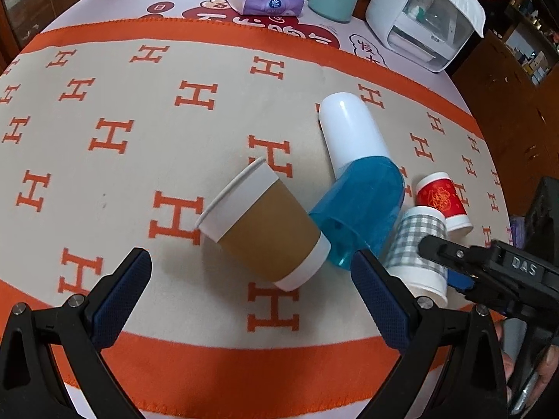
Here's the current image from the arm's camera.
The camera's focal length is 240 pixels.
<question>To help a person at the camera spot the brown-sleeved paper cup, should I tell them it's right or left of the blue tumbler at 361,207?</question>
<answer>left</answer>
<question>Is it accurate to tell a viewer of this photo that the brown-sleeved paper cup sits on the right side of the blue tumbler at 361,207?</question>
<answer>no</answer>
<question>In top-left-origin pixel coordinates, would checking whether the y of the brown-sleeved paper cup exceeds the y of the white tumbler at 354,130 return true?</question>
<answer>yes</answer>
